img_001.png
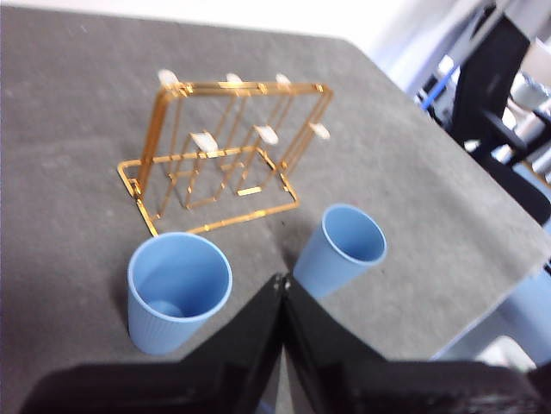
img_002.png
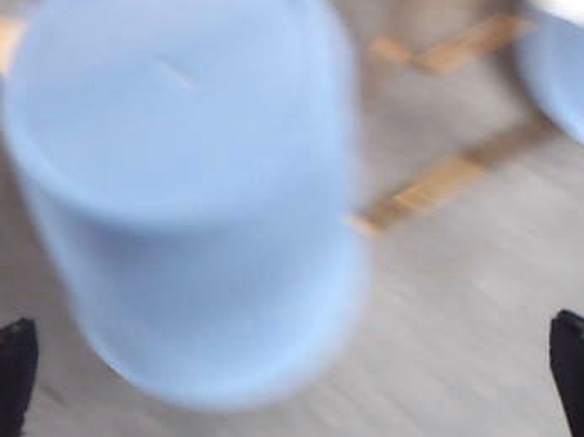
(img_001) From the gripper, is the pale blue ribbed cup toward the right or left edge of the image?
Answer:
left
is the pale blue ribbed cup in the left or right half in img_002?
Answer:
left
